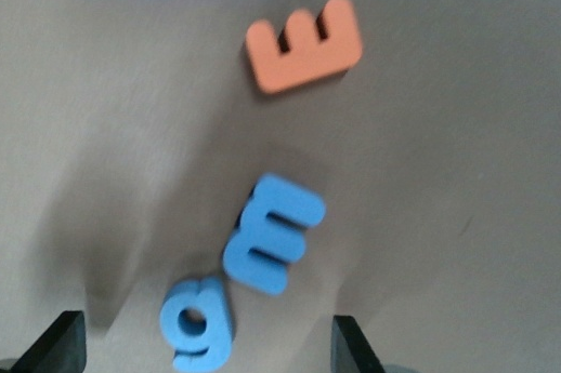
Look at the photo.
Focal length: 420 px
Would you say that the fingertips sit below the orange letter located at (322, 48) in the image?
Yes.
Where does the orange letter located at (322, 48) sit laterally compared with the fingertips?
Looks like 36 millimetres to the right.
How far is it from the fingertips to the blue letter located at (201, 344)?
The fingertips are 16 millimetres from the blue letter located at (201, 344).
